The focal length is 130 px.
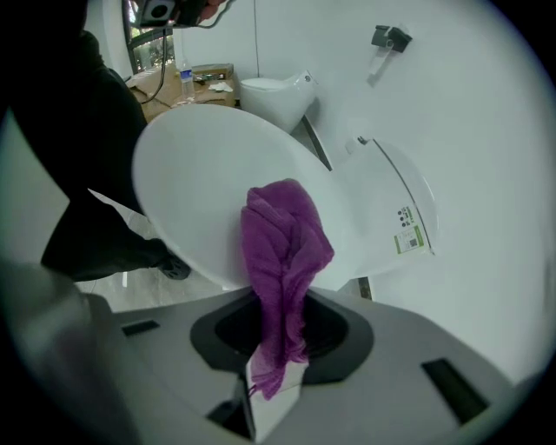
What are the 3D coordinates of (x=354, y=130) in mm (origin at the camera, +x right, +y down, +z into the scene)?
(482, -595, 700)

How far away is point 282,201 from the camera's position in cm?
11.1

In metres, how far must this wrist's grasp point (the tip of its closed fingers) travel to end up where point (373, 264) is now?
0.342

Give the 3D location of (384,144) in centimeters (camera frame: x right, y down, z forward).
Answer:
(29.2, -21.5, 28.1)

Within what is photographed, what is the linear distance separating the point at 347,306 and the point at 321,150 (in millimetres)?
1278

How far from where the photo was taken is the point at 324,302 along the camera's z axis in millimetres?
73

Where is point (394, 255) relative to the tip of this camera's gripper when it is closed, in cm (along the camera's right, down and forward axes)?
(28.8, 3.2, 15.1)

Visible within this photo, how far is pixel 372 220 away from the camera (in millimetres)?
339

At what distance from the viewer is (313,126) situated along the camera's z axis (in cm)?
116.5

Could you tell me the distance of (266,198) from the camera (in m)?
0.111

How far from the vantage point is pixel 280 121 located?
99.7 cm

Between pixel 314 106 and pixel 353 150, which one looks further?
pixel 314 106

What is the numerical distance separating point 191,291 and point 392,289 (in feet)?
3.551

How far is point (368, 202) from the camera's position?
349mm

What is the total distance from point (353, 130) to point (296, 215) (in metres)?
0.965

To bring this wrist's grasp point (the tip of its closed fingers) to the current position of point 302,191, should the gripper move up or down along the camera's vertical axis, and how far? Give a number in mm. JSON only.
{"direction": "up", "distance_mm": 79}

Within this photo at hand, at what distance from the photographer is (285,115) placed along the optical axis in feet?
3.086

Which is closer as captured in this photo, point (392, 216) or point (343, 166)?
point (392, 216)

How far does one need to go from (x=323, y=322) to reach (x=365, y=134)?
0.933m

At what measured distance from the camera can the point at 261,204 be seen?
105 mm

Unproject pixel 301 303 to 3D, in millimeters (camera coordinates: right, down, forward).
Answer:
(15, 59, 84)

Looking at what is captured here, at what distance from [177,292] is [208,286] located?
0.190m

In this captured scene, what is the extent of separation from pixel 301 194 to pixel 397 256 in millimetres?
319

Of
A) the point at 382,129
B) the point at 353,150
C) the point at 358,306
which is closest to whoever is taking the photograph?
the point at 358,306

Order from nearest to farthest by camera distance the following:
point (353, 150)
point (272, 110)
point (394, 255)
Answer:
point (394, 255) → point (353, 150) → point (272, 110)

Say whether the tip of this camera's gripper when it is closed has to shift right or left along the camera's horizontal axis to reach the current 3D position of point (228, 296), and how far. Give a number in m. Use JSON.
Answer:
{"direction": "left", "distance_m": 0.029}

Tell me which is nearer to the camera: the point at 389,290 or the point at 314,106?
the point at 389,290
